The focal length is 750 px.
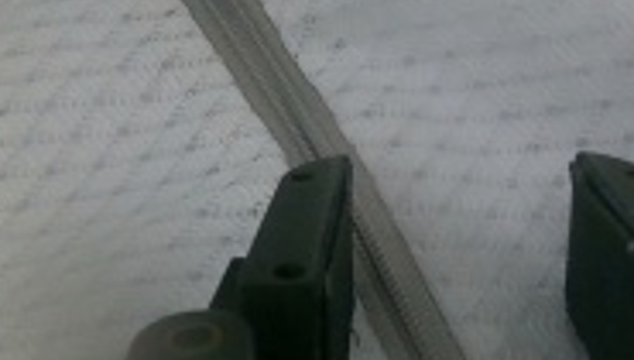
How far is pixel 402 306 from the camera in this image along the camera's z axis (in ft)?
0.374

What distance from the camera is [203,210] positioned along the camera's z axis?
0.127m

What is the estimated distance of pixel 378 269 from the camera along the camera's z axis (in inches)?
4.55

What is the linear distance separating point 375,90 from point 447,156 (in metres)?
0.018

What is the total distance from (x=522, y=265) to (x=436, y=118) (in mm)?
29

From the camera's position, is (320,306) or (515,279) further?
(515,279)

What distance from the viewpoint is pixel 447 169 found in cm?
12.2

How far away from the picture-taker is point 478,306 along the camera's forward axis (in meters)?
0.112

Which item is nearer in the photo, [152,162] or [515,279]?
[515,279]

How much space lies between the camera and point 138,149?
0.137 meters

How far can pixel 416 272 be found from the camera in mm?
116

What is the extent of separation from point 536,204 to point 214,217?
52 millimetres

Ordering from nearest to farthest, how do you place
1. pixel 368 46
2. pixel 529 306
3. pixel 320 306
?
pixel 320 306 < pixel 529 306 < pixel 368 46

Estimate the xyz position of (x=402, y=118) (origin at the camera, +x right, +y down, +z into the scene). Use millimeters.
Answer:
(15, -11, 127)

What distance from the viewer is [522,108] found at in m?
0.122

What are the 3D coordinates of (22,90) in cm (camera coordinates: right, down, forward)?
(-5.5, -1.7, 14.6)

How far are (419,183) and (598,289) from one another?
0.043 m

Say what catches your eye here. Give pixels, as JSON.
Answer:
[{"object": "zipper", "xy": [361, 224]}]
